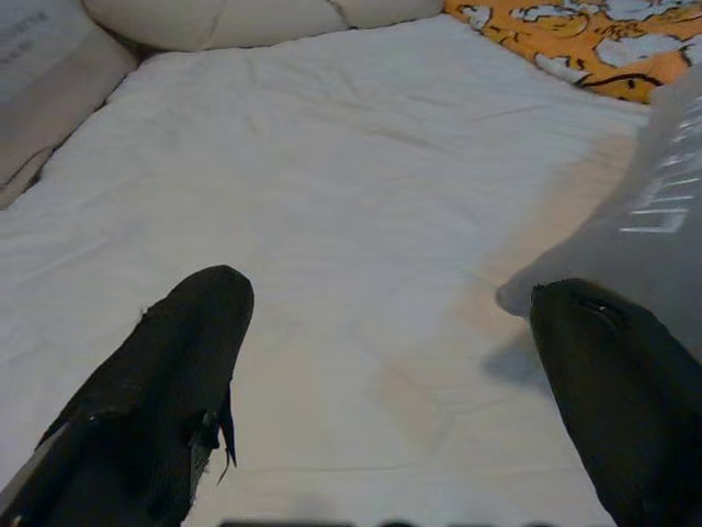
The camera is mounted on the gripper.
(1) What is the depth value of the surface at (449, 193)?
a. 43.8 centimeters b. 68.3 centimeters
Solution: a.
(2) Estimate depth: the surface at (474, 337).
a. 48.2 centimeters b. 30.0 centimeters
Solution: b.
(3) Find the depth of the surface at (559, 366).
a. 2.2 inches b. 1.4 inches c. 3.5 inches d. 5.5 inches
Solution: c.
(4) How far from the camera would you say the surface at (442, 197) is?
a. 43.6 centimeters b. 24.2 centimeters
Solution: a.
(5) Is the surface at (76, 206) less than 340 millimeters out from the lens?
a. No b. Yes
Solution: a.
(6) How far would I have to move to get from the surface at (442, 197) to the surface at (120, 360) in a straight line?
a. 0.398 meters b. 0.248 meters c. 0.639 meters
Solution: a.
